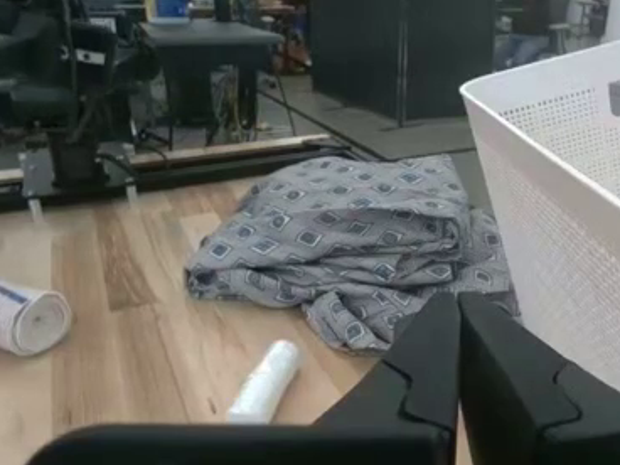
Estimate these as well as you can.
**I need to know which of point [44, 123] and point [16, 371] is farther from the camera.**
point [44, 123]

**Of point [379, 16] and point [536, 160], which has the smaller depth?**
point [536, 160]

**Distance, point [16, 371] to point [536, 160]?**
15.8 inches

